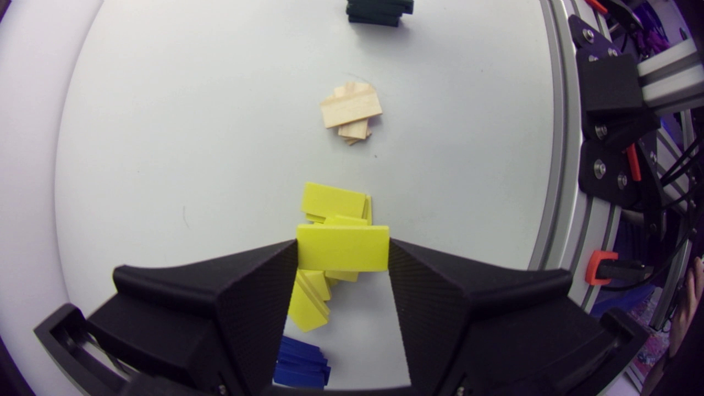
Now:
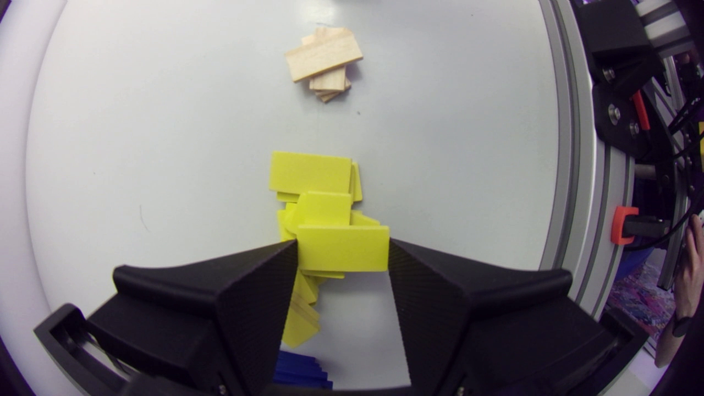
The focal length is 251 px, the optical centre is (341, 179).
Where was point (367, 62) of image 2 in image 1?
[386, 115]
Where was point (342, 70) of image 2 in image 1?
[365, 122]
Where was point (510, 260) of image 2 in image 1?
hidden
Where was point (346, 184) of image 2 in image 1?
[361, 212]
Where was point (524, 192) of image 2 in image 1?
[509, 229]
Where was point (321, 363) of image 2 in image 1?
[324, 352]
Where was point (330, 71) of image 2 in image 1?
[356, 122]
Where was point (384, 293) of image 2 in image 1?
[381, 299]
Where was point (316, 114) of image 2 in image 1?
[342, 153]
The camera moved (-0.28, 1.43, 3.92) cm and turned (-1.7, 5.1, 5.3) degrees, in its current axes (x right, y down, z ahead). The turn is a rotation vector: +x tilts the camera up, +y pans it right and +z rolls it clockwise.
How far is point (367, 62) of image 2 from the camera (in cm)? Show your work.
Match in image 1: (386, 115)
Lens distortion: too large to triangulate
Depth ≈ 13.7 cm
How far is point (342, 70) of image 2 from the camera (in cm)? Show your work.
Match in image 1: (365, 122)
Lens distortion: too large to triangulate
Depth ≈ 12.5 cm
